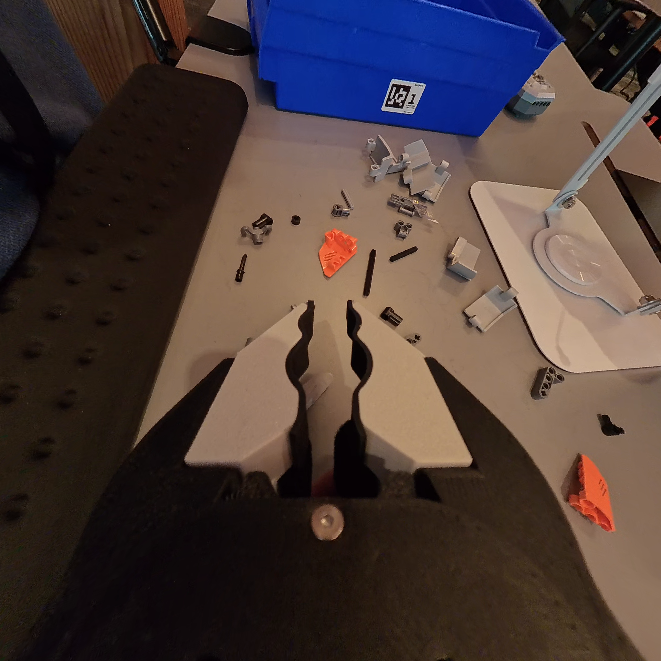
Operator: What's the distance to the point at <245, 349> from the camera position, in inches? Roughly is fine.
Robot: 4in
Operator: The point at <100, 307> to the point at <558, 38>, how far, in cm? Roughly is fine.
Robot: 46cm
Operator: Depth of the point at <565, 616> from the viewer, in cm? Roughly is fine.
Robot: 4cm
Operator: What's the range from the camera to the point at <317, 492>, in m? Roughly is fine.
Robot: 0.16m
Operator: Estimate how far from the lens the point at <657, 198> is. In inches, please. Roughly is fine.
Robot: 16in
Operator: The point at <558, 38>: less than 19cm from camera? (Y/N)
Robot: N
